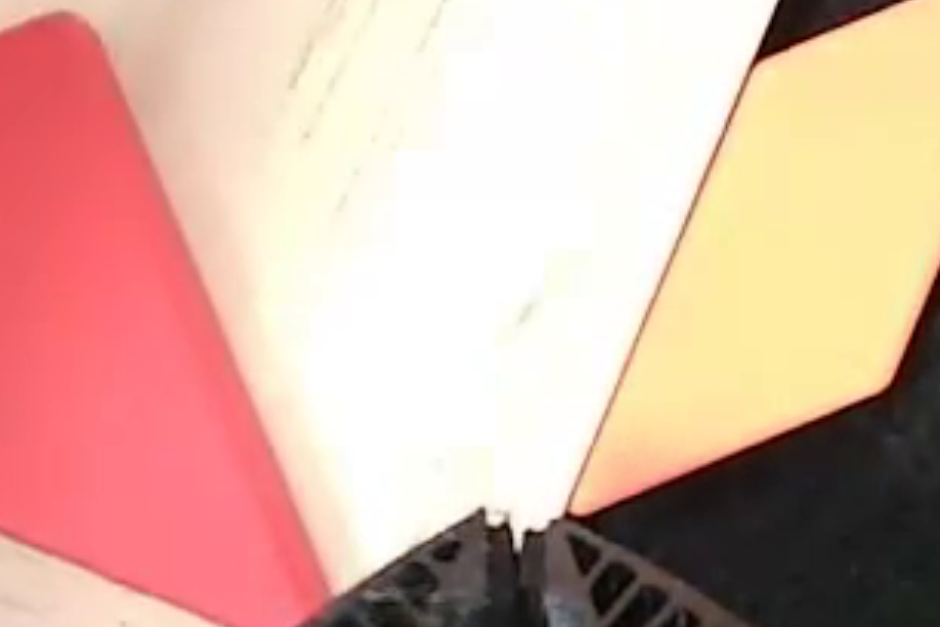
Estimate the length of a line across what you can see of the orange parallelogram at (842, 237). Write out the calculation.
Physical size: about 2.5 cm
Opposite edges: (707, 178), (935, 277)
Size in pixels = sqrt((935 - 707)^2 + (277 - 178)^2) = 249 px
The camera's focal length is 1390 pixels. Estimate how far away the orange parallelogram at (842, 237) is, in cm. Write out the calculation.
Depth = focal length * physical size / size in pixels = 1390 * 2.5 / 249 = 14.0 cm
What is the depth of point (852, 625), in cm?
14.9
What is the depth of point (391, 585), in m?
0.118
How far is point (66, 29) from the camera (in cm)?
13.5
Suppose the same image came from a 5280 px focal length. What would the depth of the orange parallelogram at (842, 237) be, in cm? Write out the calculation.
Depth = focal length * physical size / size in pixels = 5280 * 2.5 / 249 = 53.0 cm
